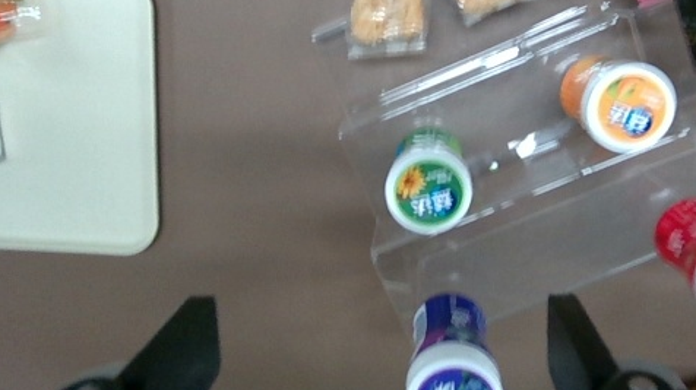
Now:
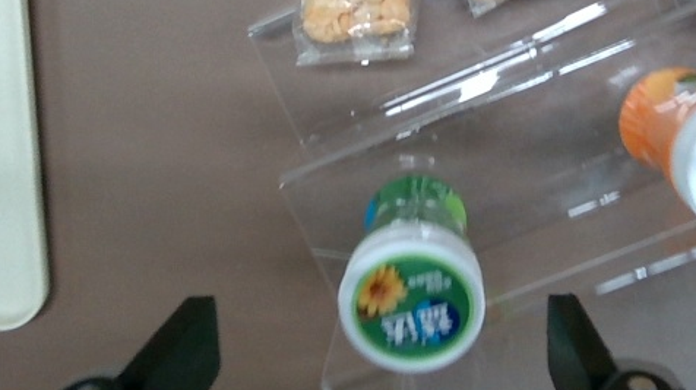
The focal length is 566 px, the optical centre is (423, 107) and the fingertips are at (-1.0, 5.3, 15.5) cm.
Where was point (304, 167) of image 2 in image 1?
[355, 124]
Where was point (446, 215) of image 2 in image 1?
[449, 145]
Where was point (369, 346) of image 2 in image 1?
[403, 217]
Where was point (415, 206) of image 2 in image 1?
[430, 139]
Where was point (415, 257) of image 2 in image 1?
[430, 161]
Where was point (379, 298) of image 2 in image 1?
[409, 187]
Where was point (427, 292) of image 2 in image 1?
[437, 183]
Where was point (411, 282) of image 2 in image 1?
[428, 177]
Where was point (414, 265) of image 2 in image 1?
[430, 166]
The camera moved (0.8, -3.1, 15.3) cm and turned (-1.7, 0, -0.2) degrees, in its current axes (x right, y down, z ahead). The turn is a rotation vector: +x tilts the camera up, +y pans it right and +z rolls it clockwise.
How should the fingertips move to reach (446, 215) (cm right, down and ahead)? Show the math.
In image 1: (449, 145)
Lens distortion: small
Corrected for the turn = (449, 145) rotated by (1.7, 0, 0.2) degrees = (449, 128)
Disparity in y = 128 - 215 = -87 px
Pixels from centre = 128 - 107 = 21 px
Depth = (focal length * move down - pixels from centre * move ahead) / disparity = (566 * (-3.1) - 21 * 15.3) / (-87) = (-1754.6 - 321.3) / (-87) = -2075.9 / (-87) = 23.9 cm
Right of the camera = (x - centre x) * depth / focal length = (446 - 423) * 23.9 / 566 = 1.0 cm
Down from the camera = (y - centre y) * depth / focal length = (215 - 107) * 23.9 / 566 = 4.6 cm
From the fingertips = (right, down, depth) - fingertips = (1.0, 4.6, 23.9) - (-1.0, 5.3, 15.5) = (2.0, -0.7, 8.4) cm
If I closed now, would that point be between the fingertips? no
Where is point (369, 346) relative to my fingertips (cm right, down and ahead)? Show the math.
In image 1: (403, 217)
Lens distortion: small
Corrected for the turn = (403, 217) rotated by (1.7, 0, 0.2) degrees = (403, 200)
Disparity in y = 200 - 346 = -146 px
Pixels from centre = 200 - 107 = 93 px
Depth = (focal length * move down - pixels from centre * move ahead) / disparity = (566 * (-3.1) - 93 * 15.3) / (-146) = (-1754.6 - 1422.9) / (-146) = -3177.5 / (-146) = 21.8 cm
Right of the camera = (x - centre x) * depth / focal length = (369 - 423) * 21.8 / 566 = -2.1 cm
Down from the camera = (y - centre y) * depth / focal length = (346 - 107) * 21.8 / 566 = 9.2 cm
From the fingertips = (right, down, depth) - fingertips = (-2.1, 9.2, 21.8) - (-1.0, 5.3, 15.5) = (-1.1, 3.9, 6.3) cm
If I closed now, would that point be between the fingertips? no
